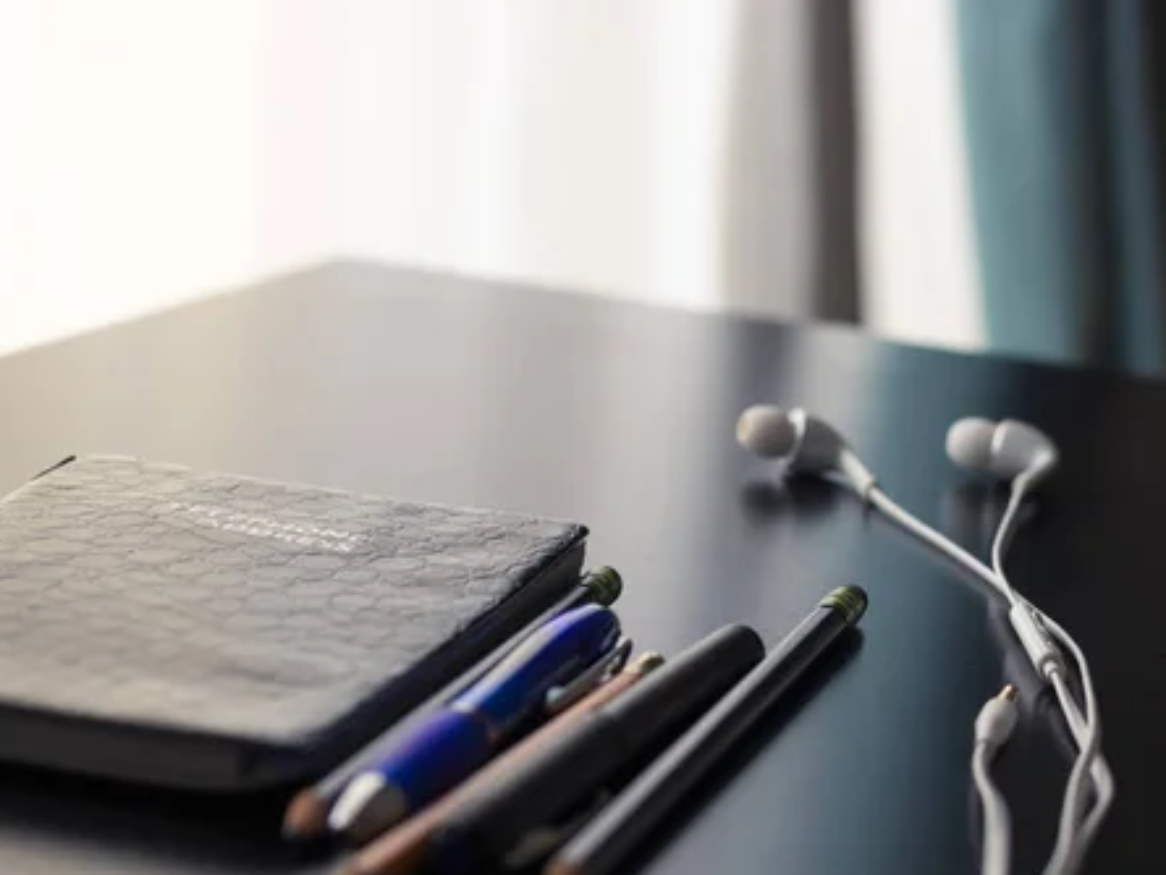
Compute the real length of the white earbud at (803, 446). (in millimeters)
32
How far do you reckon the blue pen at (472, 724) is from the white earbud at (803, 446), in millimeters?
228
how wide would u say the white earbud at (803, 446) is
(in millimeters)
13
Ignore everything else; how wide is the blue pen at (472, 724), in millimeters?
11
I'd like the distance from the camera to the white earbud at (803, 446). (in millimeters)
785
